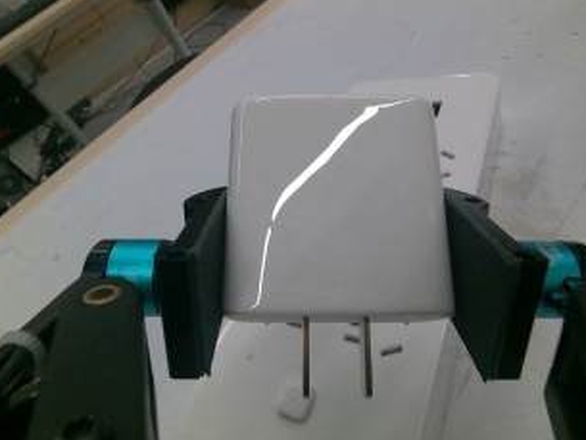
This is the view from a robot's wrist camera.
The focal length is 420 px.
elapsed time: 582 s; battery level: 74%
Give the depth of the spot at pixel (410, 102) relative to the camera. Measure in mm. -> 82 mm
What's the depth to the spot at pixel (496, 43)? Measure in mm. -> 283 mm
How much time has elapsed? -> 582 s
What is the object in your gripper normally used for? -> Charging devices from a wall outlet
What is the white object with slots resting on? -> The light-coloured table
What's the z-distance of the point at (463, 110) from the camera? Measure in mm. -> 208 mm
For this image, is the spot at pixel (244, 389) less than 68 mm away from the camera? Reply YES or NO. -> NO
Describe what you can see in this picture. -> A gripper with black fingers and teal joints holds a white two-pronged power adapter above a white object with slots on a light-coloured table.
